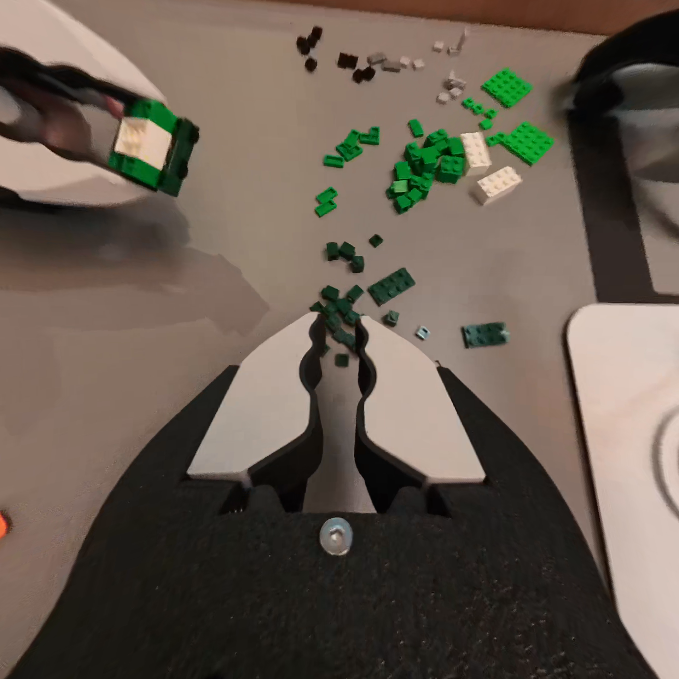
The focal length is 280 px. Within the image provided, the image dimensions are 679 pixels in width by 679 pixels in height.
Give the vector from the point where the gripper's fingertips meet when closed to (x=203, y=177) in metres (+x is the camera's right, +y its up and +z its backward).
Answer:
(-0.105, 0.115, -0.076)

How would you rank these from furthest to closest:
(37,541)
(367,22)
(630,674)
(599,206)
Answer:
(367,22)
(599,206)
(37,541)
(630,674)

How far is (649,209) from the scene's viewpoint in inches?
9.26

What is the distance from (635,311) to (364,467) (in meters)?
0.255

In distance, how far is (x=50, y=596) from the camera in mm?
154

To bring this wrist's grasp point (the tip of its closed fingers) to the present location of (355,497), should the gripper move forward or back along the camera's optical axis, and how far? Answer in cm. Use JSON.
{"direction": "forward", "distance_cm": 3.1}

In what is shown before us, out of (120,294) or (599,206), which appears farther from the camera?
(599,206)

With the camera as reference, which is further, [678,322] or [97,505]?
[678,322]

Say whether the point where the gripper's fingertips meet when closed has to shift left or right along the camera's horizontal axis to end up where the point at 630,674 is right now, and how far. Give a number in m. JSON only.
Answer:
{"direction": "right", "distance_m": 0.040}

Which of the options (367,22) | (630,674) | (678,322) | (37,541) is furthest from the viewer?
(367,22)

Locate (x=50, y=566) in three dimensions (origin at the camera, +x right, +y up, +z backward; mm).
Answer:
(-160, -125, -158)

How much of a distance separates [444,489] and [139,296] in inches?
8.57

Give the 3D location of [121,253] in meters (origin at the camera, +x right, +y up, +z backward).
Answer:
(-0.154, 0.061, -0.201)

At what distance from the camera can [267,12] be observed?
0.262 meters

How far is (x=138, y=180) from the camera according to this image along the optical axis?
140 millimetres

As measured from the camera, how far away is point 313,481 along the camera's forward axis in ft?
0.576

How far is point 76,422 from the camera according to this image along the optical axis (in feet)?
0.574

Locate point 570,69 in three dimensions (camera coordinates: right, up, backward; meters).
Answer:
(0.216, 0.253, -0.267)

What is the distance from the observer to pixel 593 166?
24.2 cm

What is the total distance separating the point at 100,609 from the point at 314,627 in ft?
0.107

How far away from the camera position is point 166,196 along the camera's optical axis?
21.4cm

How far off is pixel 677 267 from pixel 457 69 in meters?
0.249

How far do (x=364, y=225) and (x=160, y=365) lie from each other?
0.572ft

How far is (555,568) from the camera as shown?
49 millimetres

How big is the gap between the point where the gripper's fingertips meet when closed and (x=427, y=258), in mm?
110

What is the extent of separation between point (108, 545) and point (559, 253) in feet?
0.957

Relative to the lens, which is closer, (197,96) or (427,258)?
(427,258)
